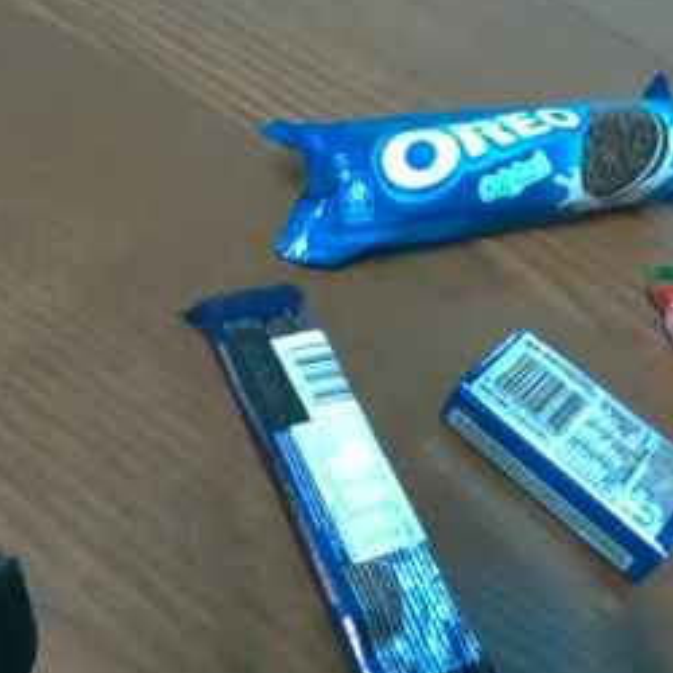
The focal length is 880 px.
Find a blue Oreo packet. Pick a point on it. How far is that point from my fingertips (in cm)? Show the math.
Where the fingertips would meet: at (417, 607), depth ≈ 9.5 cm
Blue Oreo packet: at (445, 176), depth ≈ 30.0 cm
Ahead = object depth − fingertip depth = 30.0 − 9.5 = 20.5 cm
Right of the fingertips ≈ 0.8 cm
Down from the fingertips ≈ -7.5 cm
Straight-line distance = √(ahead² + right² + down²) = √(20.5² + 0.8² + (-7.5)²) = 21.8 cm
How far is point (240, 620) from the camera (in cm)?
21.8
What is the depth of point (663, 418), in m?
0.304
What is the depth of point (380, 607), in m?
0.211
